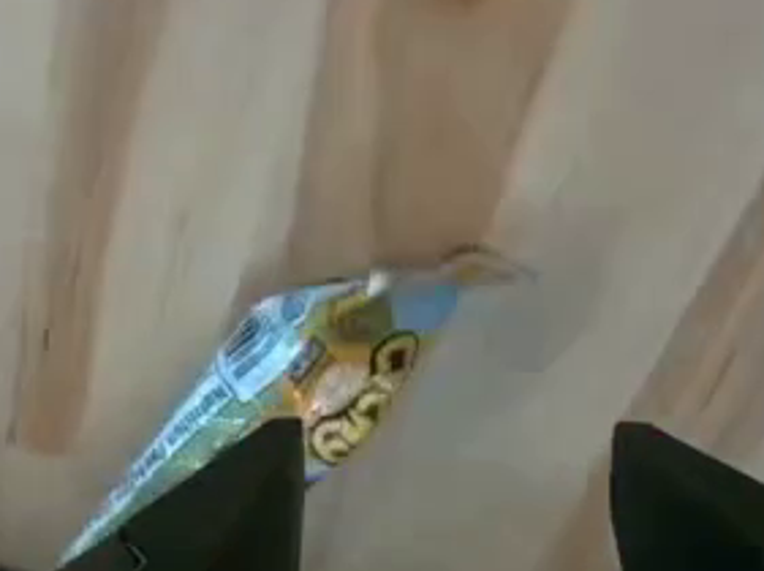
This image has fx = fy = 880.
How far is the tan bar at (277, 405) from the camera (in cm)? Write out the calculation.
True size ≈ 3.5 cm
Endpoints: (214, 353), (342, 459)
Size in pixels = sqrt((342 - 214)^2 + (459 - 353)^2) = 166 px
Depth = focal length * true size / size in pixels = 880 * 3.5 / 166 = 18.6 cm
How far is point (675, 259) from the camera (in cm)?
17.1
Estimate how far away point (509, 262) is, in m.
0.175
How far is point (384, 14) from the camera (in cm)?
15.3
